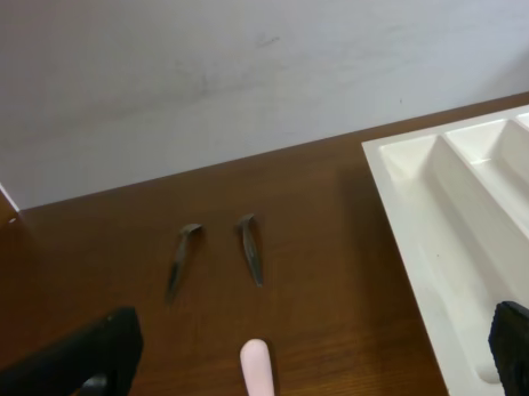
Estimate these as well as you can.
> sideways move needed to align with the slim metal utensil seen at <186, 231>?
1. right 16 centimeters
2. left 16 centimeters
2
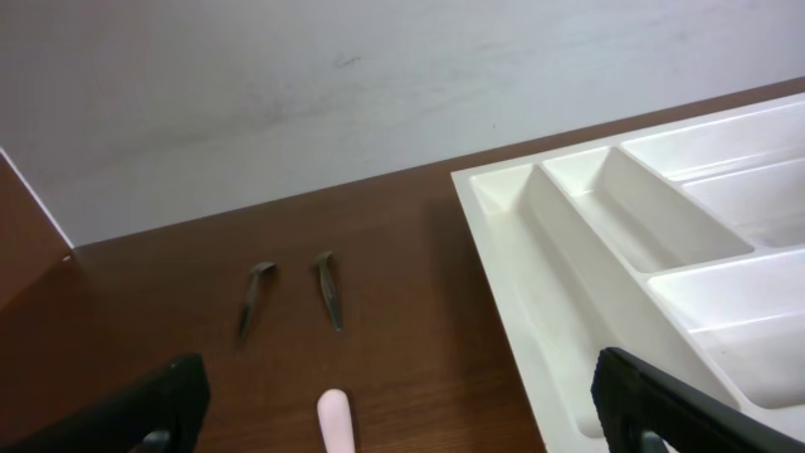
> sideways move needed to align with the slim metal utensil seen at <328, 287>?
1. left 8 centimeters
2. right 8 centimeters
1
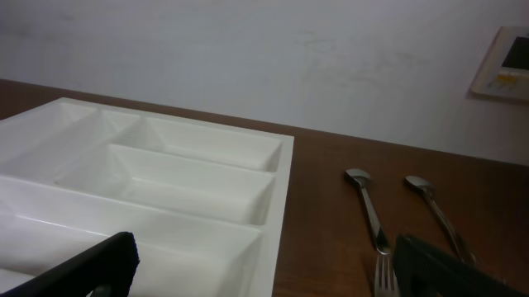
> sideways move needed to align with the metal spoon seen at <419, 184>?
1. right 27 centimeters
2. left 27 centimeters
1
